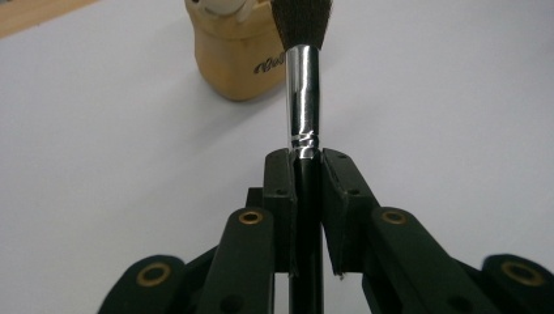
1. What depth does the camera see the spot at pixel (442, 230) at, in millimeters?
181mm
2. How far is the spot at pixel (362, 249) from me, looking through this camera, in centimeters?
7.7cm
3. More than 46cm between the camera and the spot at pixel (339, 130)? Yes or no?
No
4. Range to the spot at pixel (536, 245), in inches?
6.9in
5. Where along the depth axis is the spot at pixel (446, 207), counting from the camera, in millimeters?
188mm
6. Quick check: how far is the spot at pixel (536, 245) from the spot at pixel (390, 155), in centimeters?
10.2cm
